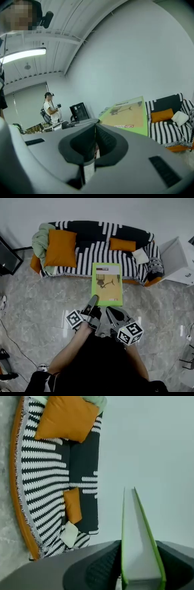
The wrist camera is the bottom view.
Prompt: Tell me which of the spot at pixel (98, 494) and the spot at pixel (87, 443) sits nearer to the lens. Use a full sentence.
Response: Of the spot at pixel (98, 494) and the spot at pixel (87, 443), nearest the camera position is the spot at pixel (87, 443).

Prompt: camera to the spot at pixel (179, 412) distance pls
Use a full sentence.
Response: The spot at pixel (179, 412) appears at a camera distance of 657 millimetres.

Prompt: Compute the norm of the vector from the spot at pixel (87, 507) to the spot at pixel (46, 460). Use a full sentence.
Response: The segment joining the spot at pixel (87, 507) and the spot at pixel (46, 460) has a length of 587 millimetres.

Prompt: If you stretched a string from the spot at pixel (188, 456) straight to the spot at pixel (87, 443), how long would it be? Use a full sentence.
Response: Measured point to point, the spot at pixel (188, 456) and the spot at pixel (87, 443) are 1073 millimetres apart.

Prompt: Check which of the spot at pixel (46, 460) and the spot at pixel (87, 507) is farther from the camera. Use a full sentence.
Response: When the spot at pixel (46, 460) and the spot at pixel (87, 507) are compared by camera distance, the farther is the spot at pixel (87, 507).

